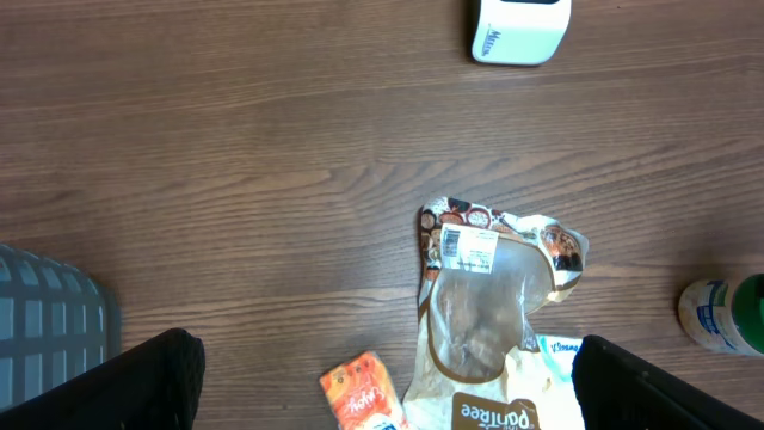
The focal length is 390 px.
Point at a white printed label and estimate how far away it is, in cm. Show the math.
Location: (468, 243)
Opposite edges: (441, 244), (495, 252)
Size in pixels = sqrt((495 - 441)**2 + (252 - 244)**2) = 55 px
True size ~ 4.6 cm
Depth = focal length * true size / size in pixels = 390 * 4.6 / 55 = 32.6 cm
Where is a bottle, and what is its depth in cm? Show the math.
Location: (720, 305)
Opposite edges: (721, 281), (721, 351)
Size in pixels = 351 - 281 = 70 px
True size ~ 6.2 cm
Depth = focal length * true size / size in pixels = 390 * 6.2 / 70 = 34.5 cm
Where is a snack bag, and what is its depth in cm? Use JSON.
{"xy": [503, 258], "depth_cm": 31.3}
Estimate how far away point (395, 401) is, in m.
0.322
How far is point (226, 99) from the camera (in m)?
0.414
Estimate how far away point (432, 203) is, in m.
0.360
